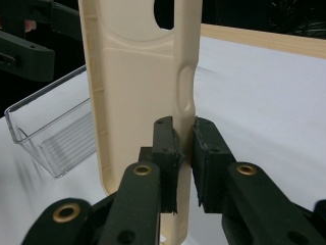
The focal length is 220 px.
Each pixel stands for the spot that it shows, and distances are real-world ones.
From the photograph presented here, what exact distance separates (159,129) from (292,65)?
1.042 ft

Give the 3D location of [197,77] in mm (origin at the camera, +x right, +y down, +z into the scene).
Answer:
(59, -76, 369)

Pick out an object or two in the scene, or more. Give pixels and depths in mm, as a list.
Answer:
- phone case [145, 96]: 138 mm

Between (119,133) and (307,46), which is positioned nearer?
(119,133)

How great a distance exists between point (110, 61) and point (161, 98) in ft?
0.187

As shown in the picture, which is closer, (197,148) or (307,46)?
(197,148)

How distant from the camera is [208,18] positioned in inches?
57.64

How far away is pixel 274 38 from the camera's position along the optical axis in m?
0.441

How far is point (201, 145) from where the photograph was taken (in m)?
0.083

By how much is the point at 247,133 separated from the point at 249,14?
1.446 metres

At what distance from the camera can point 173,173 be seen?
2.98 inches

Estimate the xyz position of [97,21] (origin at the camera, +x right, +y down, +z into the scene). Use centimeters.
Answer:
(-4.5, -6.8, 15.0)

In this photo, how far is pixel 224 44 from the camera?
17.03 inches

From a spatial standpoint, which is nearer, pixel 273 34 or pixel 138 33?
pixel 138 33

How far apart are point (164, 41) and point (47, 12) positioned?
15.0 cm

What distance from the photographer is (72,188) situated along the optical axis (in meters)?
0.264

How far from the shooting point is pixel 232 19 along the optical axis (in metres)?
1.468

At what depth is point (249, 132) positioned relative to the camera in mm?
257
